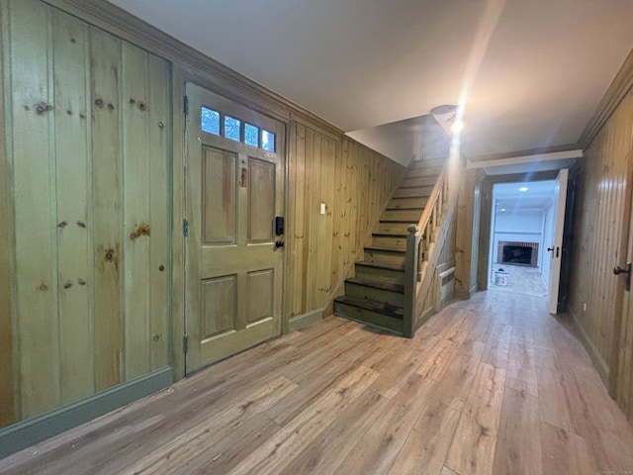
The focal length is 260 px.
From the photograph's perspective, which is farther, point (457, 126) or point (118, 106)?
point (457, 126)

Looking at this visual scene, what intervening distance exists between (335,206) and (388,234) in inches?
40.4

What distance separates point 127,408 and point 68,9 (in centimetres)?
217

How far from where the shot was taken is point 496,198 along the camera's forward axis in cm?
739

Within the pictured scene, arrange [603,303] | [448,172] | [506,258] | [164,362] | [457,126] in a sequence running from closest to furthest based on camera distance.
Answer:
[164,362], [603,303], [457,126], [448,172], [506,258]

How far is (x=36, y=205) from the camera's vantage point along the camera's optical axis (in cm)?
126

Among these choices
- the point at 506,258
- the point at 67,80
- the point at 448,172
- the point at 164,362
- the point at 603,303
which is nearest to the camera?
the point at 67,80

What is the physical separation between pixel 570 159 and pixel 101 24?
515 centimetres

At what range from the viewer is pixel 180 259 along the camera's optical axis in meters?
1.79

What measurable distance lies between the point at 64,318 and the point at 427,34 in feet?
8.24

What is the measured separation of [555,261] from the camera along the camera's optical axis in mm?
3512

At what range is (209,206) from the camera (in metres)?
1.95

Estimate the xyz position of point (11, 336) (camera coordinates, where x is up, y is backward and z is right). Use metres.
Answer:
(-0.46, -1.21, -1.42)

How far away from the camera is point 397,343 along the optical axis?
2.51 m

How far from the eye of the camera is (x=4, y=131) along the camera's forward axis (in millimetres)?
1170

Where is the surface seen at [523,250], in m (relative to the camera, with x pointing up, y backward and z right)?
(-0.51, -10.05, 7.96)

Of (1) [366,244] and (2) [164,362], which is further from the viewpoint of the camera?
(1) [366,244]

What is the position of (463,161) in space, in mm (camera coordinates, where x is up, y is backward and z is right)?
(1203, -4160, 2336)

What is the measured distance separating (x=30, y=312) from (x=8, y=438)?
588 millimetres

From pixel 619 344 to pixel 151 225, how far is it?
10.3ft

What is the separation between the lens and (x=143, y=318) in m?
1.65

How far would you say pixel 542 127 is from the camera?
2.85 m

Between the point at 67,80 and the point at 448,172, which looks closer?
the point at 67,80
